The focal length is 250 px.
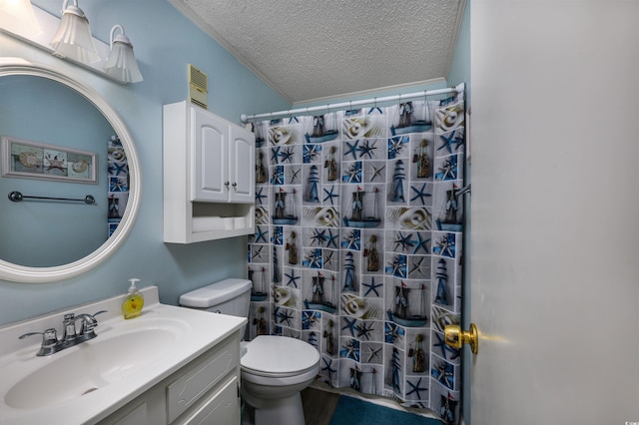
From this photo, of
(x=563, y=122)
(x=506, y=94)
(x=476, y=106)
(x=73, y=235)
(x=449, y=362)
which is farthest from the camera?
(x=449, y=362)

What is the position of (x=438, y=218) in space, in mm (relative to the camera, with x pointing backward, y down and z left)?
(-1459, 37, -686)

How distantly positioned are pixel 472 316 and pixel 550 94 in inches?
21.7

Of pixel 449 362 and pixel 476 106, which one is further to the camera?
pixel 449 362

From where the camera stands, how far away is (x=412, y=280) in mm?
1544

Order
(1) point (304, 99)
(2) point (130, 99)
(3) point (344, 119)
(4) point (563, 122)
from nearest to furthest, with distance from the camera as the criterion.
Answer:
1. (4) point (563, 122)
2. (2) point (130, 99)
3. (3) point (344, 119)
4. (1) point (304, 99)

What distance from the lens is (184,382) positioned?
0.85 m

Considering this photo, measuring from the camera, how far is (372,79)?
2.20 m

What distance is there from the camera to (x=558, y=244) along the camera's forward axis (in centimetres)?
26

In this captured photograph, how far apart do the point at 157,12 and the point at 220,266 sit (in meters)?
1.48

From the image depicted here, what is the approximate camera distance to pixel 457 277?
4.53 feet

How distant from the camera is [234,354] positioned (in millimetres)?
1089

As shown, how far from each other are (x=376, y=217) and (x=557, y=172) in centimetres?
138

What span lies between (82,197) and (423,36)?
208 centimetres

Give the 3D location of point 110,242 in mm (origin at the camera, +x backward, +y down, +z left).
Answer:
(-1114, 134, 919)

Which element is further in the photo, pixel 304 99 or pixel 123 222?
pixel 304 99

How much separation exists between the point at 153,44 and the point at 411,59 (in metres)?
1.68

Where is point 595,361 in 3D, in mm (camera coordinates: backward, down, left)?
(-205, 121, -223)

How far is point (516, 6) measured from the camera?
13.9 inches

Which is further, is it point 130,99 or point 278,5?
point 278,5

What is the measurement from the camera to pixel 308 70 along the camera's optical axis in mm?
2066

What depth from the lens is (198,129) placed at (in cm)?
135

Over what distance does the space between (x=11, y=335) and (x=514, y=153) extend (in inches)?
57.0
